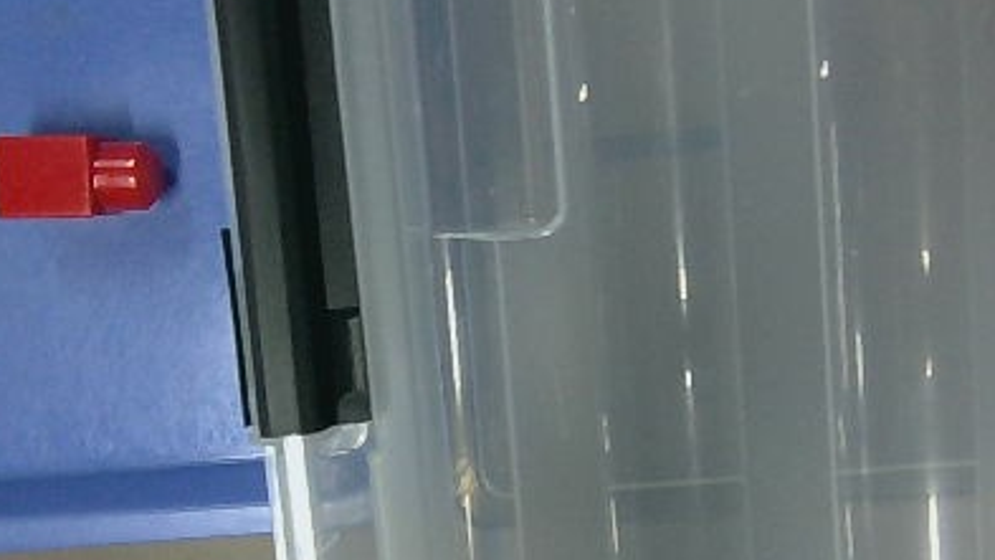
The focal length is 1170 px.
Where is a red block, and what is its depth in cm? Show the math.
Location: (44, 173)
Edge pixels: (78, 135), (78, 216)
Span in pixels = 216 - 135 = 81 px
Real span ≈ 3.1 cm
Depth = focal length × real span / span in pixels = 1170 × 3.1 / 81 = 44.8 cm
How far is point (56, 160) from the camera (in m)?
0.445
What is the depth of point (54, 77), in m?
0.470
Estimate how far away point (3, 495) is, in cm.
48.4
